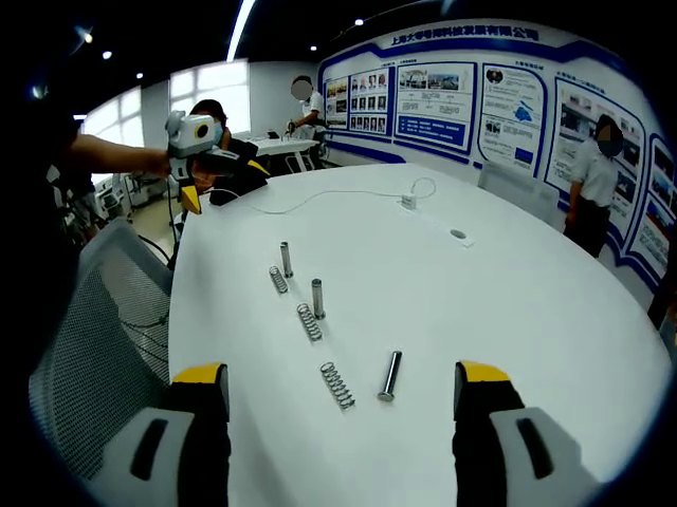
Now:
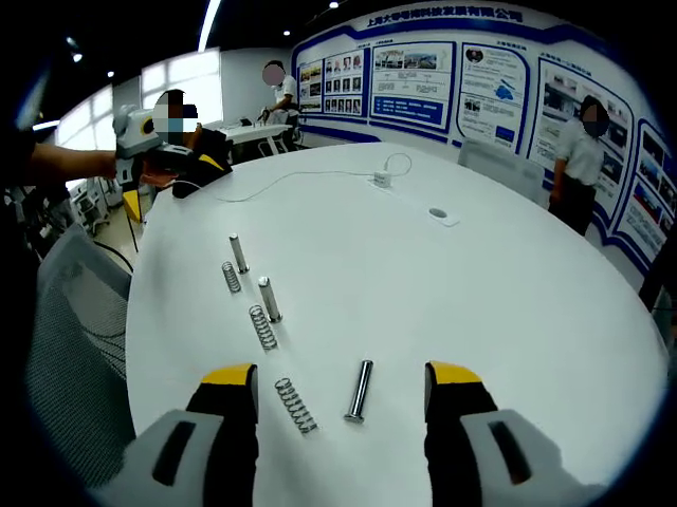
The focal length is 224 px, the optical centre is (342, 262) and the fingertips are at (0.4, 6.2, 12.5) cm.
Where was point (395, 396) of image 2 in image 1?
[420, 381]
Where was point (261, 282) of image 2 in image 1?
[314, 283]
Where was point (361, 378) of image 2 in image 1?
[391, 365]
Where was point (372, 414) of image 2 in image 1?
[401, 394]
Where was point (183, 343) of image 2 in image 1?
[231, 334]
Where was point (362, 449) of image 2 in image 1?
[392, 422]
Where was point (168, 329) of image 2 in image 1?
[214, 323]
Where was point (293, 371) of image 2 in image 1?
[336, 357]
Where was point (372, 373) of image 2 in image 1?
[401, 361]
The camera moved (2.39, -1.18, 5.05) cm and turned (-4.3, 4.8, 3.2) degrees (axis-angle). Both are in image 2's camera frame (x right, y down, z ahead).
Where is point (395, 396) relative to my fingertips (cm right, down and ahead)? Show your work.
In image 1: (420, 381)
Lens distortion: large, but it mostly cancels out here
Without the rotation = (420, 381) rotated by (4.3, -4.8, -3.2) degrees = (403, 354)
Shift in y = 354 - 396 = -42 px
Pixels from centre = 354 - 262 = 92 px
Depth = (focal length * move down - pixels from centre * move ahead) / shift = (224 * (-1.18) - 92 * 5.05) / (-42) = (-264.32 - 464.6) / (-42) = -728.92 / (-42) = 17.4 cm
Right of the camera ≈ 4.8 cm
Down from the camera ≈ 12.3 cm
Offset = (right, down, depth) - fingertips = (4.8, 12.3, 17.4) - (0.4, 6.2, 12.5) = (4.4, 6.1, 4.9) cm
Is that point where the fingertips would close? no
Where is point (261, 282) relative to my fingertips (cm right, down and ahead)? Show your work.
In image 1: (314, 283)
Lens distortion: too large to triangulate
Depth ≈ 19.4 cm
Right of the camera ≈ -7.3 cm
Down from the camera ≈ 1.9 cm
Offset = (right, down, depth) - fingertips = (-7.3, 1.9, 19.4) - (0.4, 6.2, 12.5) = (-7.7, -4.3, 6.9) cm
Is that point where the fingertips would close? no
